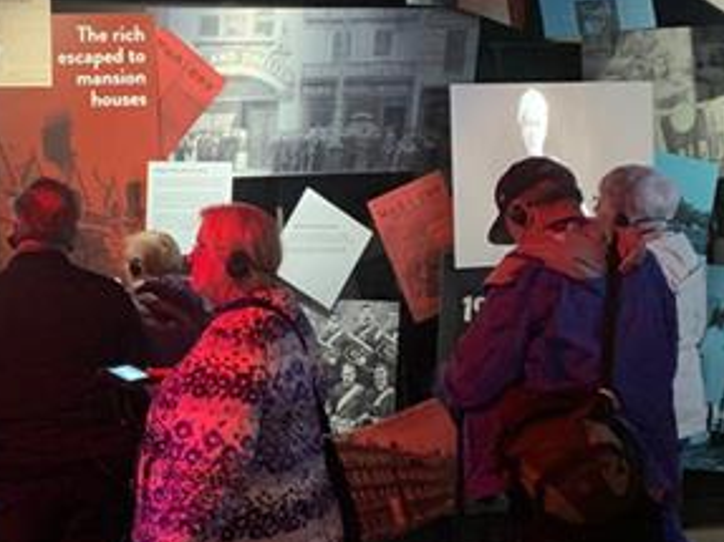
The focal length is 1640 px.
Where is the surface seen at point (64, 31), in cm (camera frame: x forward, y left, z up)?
(617, 113, 92)

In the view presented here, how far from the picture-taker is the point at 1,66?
19.7 feet

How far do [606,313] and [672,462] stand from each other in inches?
21.8

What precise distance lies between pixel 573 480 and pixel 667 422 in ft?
1.73

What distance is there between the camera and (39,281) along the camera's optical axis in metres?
4.04

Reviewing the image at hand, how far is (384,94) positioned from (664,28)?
142 centimetres

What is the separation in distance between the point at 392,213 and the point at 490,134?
534mm

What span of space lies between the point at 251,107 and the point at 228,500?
3553mm

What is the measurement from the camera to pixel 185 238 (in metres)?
6.43

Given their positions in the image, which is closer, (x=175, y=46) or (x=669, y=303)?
(x=669, y=303)

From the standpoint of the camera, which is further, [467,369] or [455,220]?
[455,220]

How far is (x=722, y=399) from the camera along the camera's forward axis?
25.3ft

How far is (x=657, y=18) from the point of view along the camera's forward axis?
302 inches

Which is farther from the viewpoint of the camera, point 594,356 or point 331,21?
point 331,21

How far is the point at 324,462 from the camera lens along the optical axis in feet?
11.5

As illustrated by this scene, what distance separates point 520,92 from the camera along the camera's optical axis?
722 cm

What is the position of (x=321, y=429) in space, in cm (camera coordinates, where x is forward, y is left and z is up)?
(349, 9, -34)

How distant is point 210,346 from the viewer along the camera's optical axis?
333 cm

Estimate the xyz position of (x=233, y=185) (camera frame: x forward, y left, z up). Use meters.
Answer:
(6.63, 0.52, 0.35)

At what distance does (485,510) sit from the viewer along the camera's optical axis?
7361mm

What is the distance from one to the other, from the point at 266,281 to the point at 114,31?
3081mm
